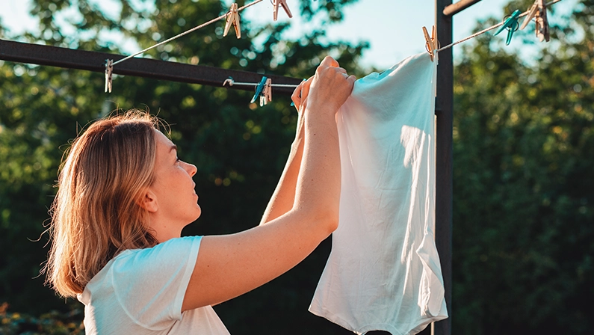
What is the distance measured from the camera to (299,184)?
4.44 feet

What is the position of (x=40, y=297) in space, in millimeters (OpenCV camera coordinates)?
(-3663, 1853, 8797)

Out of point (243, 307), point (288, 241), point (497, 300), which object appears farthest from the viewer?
point (497, 300)

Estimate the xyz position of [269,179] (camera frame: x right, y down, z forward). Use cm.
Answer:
(-38, 16, 855)

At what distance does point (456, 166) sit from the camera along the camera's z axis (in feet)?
34.0

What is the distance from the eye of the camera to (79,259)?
1.38 metres

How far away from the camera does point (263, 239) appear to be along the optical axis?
1258 millimetres

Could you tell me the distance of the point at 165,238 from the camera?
4.81 ft

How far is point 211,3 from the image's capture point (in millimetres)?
9031

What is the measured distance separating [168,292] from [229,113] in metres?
6.80

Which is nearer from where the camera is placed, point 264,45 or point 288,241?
point 288,241

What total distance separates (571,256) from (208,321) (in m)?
10.8

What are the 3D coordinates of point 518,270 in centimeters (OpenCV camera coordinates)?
(371, 172, 1028)

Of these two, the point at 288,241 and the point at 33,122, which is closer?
the point at 288,241

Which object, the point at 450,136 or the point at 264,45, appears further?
the point at 264,45

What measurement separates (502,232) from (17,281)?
7641 mm

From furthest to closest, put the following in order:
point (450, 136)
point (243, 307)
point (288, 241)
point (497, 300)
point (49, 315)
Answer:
point (497, 300) > point (243, 307) > point (49, 315) > point (450, 136) > point (288, 241)

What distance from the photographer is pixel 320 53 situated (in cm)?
881

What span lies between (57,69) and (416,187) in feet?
28.5

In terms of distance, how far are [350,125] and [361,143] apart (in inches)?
2.6

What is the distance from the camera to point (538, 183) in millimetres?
10711

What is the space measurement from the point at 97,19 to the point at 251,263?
9.04 metres

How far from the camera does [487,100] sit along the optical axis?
38.1ft
